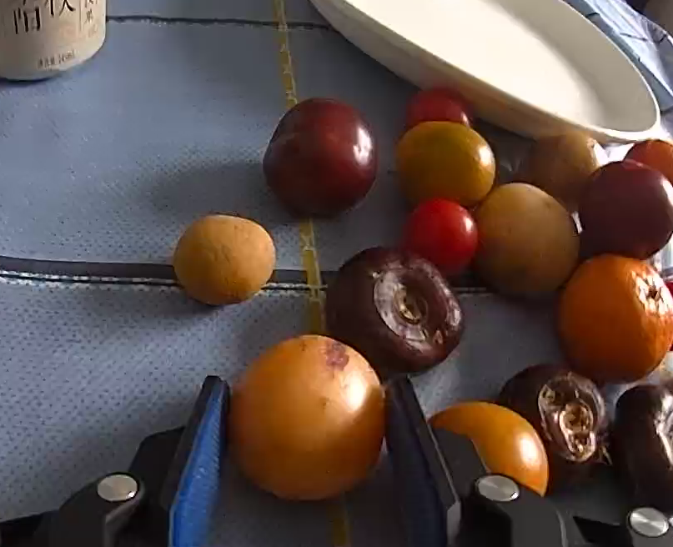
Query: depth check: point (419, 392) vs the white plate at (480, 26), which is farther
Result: the white plate at (480, 26)
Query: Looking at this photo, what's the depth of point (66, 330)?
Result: 5.2 inches
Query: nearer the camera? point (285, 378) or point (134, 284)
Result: point (285, 378)
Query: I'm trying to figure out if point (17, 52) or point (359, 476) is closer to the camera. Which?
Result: point (359, 476)
